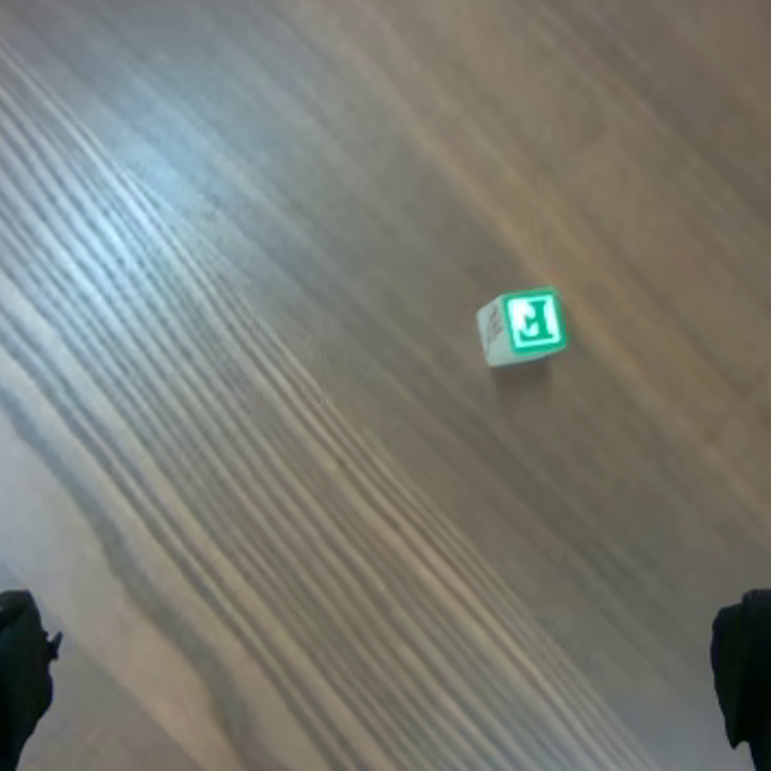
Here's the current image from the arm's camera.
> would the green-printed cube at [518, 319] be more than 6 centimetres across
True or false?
false
